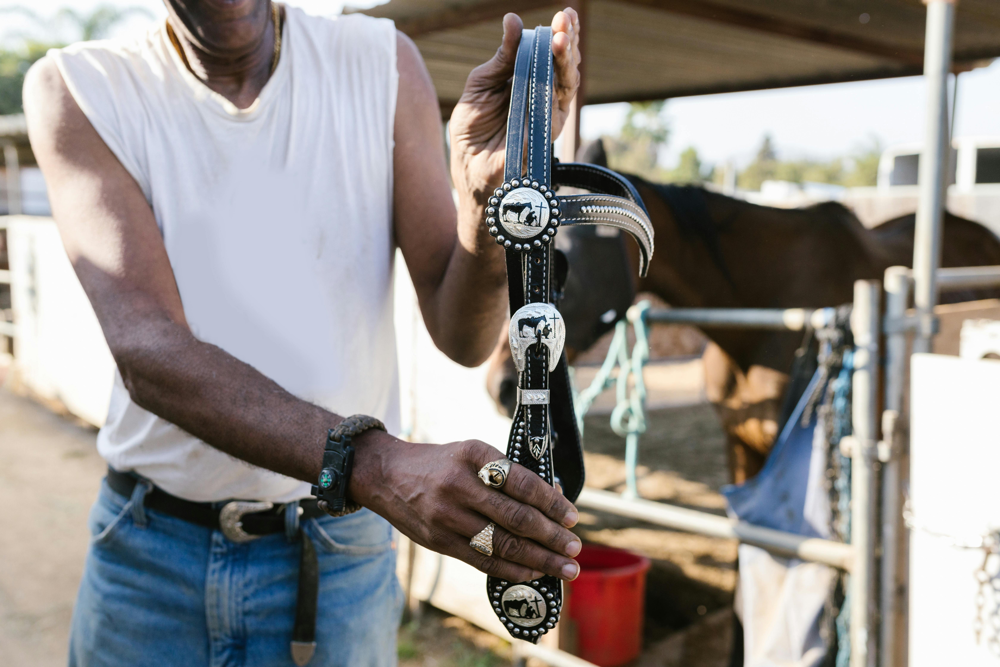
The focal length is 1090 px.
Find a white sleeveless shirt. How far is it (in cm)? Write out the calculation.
Pixel: (261, 227)
Endpoints: (269, 499), (289, 7)
Span in pixels = sqrt((289 - 269)^2 + (499 - 7)^2) = 492 px
Real span: about 52.4 cm
Depth = focal length * real span / span in pixels = 1090 * 52.4 / 492 = 116.1 cm
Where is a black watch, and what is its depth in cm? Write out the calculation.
Pixel: (340, 465)
Endpoints: (327, 513), (355, 415)
Span in pixels = sqrt((355 - 327)^2 + (513 - 415)^2) = 102 px
Real span: about 7.5 cm
Depth = focal length * real span / span in pixels = 1090 * 7.5 / 102 = 80.1 cm
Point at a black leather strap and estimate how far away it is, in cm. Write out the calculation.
Pixel: (540, 297)
Endpoints: (535, 642), (550, 32)
Span in pixels = sqrt((550 - 535)^2 + (642 - 32)^2) = 610 px
Real span: about 43.8 cm
Depth = focal length * real span / span in pixels = 1090 * 43.8 / 610 = 78.3 cm
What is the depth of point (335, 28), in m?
1.23
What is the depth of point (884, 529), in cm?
161.7
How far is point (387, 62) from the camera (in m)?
1.20
